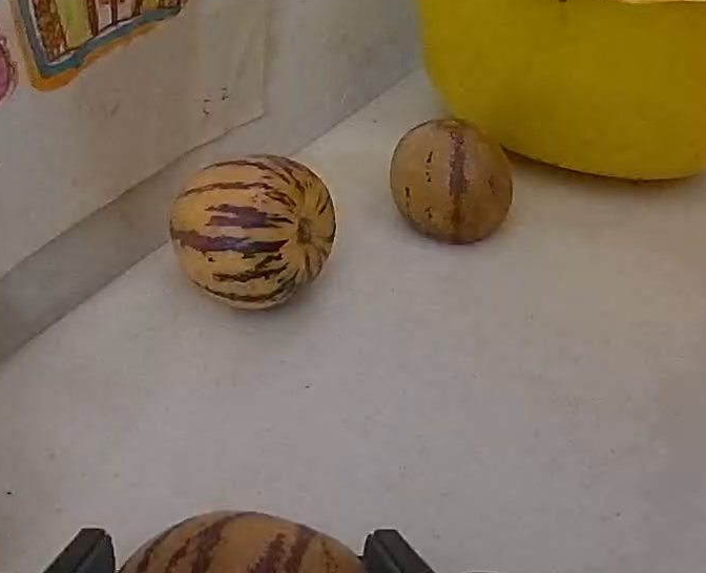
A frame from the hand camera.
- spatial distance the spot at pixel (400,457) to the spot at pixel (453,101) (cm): 20
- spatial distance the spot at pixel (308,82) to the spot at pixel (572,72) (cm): 12
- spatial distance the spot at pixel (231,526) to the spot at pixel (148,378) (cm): 11
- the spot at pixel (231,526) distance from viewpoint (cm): 12
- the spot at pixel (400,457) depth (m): 0.20
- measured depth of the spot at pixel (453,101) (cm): 36
